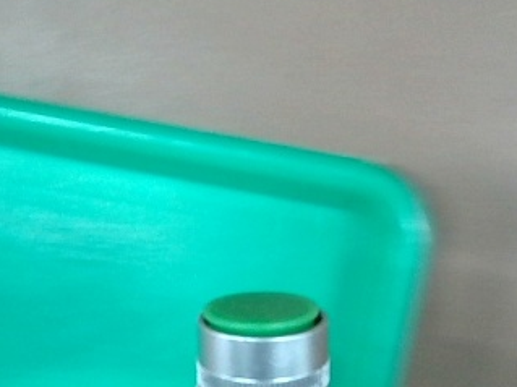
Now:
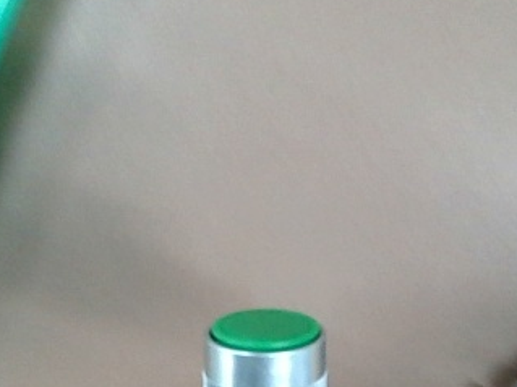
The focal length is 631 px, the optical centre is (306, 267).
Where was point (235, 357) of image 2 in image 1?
moved
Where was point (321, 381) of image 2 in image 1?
moved
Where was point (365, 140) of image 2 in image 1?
out of view
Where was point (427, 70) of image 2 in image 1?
out of view
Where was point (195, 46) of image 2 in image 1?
out of view
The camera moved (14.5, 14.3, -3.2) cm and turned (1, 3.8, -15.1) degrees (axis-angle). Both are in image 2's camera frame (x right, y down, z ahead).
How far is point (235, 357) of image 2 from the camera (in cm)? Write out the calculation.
Match in image 1: it moved, so can't triangulate
Estimated depth: about 12.7 cm
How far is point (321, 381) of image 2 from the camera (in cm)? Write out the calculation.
Match in image 1: it moved, so can't triangulate
Estimated depth: about 13.5 cm
